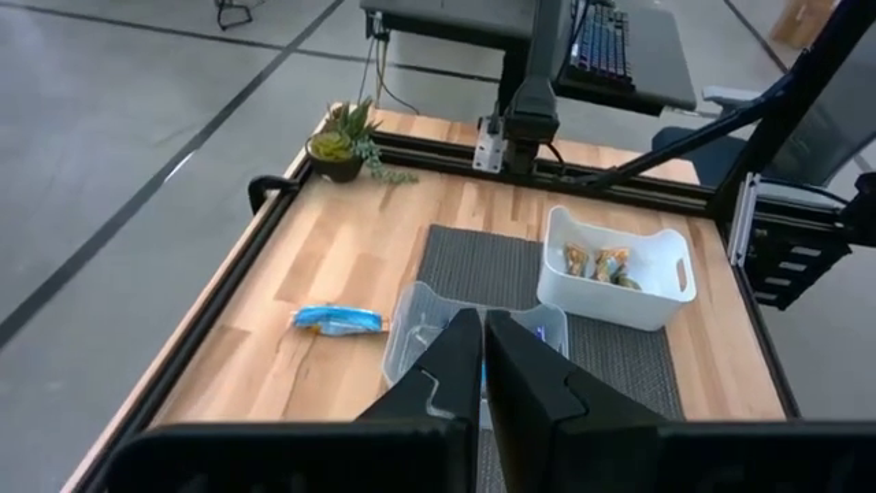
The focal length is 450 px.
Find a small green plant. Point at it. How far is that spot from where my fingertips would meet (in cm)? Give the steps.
Where the fingertips would meet: at (482, 328), depth ≈ 11.0 cm
Small green plant: at (330, 143), depth ≈ 72.9 cm
Ahead = object depth − fingertip depth = 72.9 − 11.0 = 61.9 cm
Right of the fingertips ≈ -19.3 cm
Down from the fingertips ≈ -19.6 cm
Straight-line distance = √(ahead² + right² + down²) = √(61.9² + (-19.3)² + (-19.6)²) = 67.7 cm
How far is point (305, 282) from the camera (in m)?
0.623
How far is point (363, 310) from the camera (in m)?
0.569
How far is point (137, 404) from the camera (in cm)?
47.9
